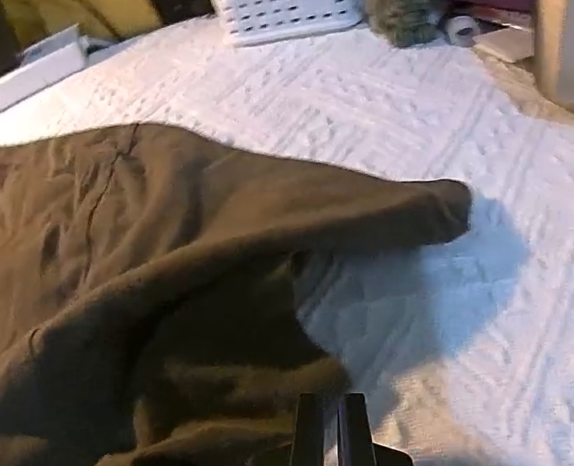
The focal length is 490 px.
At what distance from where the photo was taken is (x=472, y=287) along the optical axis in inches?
6.08

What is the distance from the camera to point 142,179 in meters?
0.23

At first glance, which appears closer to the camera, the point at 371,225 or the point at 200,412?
the point at 200,412

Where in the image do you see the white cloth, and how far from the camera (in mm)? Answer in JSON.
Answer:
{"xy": [532, 379], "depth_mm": 127}

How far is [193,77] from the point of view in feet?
1.02

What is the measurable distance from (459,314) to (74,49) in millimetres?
381

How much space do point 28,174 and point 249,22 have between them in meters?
0.17

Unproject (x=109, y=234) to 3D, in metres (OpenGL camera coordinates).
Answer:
(-0.076, 0.001, -0.203)

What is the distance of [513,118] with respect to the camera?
0.21 m

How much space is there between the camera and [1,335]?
182mm

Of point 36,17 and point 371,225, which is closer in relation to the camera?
point 371,225

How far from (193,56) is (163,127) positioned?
114 mm

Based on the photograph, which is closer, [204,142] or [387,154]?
[387,154]

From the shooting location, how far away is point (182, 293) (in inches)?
5.72

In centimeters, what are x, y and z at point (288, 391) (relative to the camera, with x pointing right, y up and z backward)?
(0.0, -4.4, -13.4)

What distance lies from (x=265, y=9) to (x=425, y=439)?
28.3 centimetres

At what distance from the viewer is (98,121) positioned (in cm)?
30.4

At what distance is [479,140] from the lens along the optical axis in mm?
205
